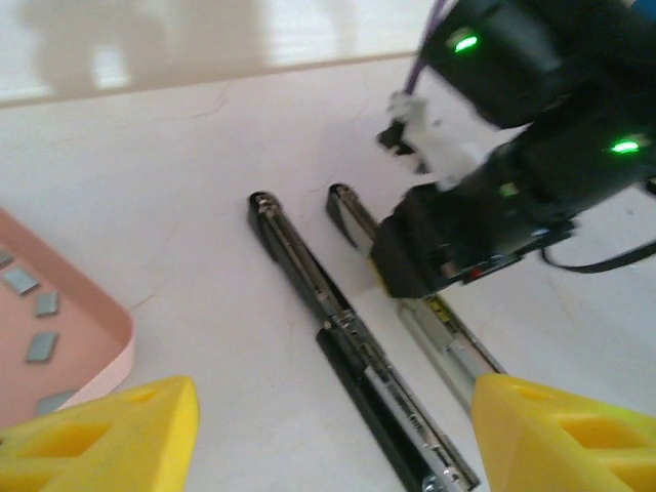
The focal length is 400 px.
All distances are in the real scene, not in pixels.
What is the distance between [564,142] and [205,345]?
25.4 centimetres

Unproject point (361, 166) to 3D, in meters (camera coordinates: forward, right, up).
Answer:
(0.468, 0.038, 0.091)

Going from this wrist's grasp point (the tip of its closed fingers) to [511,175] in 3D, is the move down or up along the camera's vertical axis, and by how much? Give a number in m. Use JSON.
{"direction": "up", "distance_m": 0.073}

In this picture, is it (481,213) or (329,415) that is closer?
(481,213)

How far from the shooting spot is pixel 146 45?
0.459 meters

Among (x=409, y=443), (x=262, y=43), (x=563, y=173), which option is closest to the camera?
(x=563, y=173)

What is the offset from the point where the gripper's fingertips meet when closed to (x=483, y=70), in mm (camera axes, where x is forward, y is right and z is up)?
(90, 69, 115)

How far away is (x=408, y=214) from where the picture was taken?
0.257 meters

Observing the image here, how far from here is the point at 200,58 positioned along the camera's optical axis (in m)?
0.508

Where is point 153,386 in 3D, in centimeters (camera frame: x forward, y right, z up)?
(8.5, -3.7, -3.0)

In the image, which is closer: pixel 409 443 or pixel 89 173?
pixel 409 443

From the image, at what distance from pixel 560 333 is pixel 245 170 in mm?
342

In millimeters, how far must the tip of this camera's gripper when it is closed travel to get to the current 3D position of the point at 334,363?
207

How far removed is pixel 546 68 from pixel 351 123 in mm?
366

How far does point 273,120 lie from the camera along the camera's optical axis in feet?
1.612

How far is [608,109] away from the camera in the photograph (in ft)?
0.580

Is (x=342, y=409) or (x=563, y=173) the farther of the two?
(x=342, y=409)

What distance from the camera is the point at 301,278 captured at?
319mm

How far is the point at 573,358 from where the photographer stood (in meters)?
0.348

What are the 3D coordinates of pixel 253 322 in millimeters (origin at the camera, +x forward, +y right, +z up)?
(309, -57, -59)

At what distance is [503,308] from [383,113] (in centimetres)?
31.8

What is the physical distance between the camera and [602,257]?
449 millimetres

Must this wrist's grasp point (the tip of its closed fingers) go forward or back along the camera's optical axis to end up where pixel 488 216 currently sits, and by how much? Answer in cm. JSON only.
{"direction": "forward", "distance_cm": 14.1}

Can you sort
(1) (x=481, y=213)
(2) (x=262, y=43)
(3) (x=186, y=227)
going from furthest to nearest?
1. (2) (x=262, y=43)
2. (3) (x=186, y=227)
3. (1) (x=481, y=213)

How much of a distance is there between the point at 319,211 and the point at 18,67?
0.337 meters

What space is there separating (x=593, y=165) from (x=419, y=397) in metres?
0.193

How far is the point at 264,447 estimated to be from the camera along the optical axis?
25.3 cm
